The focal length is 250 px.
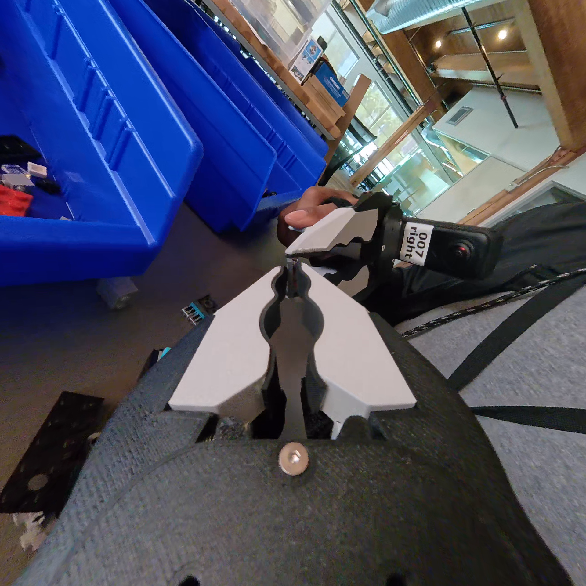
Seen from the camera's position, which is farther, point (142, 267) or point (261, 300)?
point (142, 267)

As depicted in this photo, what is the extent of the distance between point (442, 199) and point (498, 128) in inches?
49.13

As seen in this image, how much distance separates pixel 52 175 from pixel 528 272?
0.40m

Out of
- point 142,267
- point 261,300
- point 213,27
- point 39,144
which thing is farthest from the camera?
point 213,27

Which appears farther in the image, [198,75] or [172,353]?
[198,75]

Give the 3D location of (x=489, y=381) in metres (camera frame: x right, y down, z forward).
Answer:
(0.167, 0.075, 0.208)

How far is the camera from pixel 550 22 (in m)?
2.34

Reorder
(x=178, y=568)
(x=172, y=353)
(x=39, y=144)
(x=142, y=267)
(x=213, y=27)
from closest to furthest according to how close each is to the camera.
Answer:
(x=178, y=568) < (x=172, y=353) < (x=142, y=267) < (x=39, y=144) < (x=213, y=27)

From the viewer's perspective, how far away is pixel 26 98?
171 millimetres

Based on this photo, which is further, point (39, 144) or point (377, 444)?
point (39, 144)

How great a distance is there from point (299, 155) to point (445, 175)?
594.6 centimetres

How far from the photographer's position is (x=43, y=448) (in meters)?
0.09

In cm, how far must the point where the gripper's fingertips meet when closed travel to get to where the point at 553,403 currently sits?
20.7

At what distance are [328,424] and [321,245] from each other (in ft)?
0.44

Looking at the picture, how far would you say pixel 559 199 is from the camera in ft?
10.58

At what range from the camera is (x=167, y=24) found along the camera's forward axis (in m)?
0.33

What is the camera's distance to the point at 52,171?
0.16 m

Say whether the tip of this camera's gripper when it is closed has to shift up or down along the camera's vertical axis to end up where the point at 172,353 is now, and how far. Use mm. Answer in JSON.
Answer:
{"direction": "down", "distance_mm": 36}

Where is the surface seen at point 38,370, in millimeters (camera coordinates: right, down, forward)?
(-113, 35, 109)

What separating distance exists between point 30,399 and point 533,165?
5035mm

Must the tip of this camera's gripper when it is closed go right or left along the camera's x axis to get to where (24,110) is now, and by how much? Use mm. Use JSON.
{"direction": "left", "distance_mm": 190}

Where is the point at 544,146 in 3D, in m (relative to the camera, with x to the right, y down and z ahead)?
(3.418, -1.996, 3.339)

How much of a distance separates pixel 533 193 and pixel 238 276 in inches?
179.53

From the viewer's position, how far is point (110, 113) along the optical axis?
131 millimetres

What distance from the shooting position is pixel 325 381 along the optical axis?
0.229ft

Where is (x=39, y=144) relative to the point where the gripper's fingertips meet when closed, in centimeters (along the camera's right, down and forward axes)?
(-17.4, -8.6, 1.6)

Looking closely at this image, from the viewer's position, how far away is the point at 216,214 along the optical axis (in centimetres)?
24.2
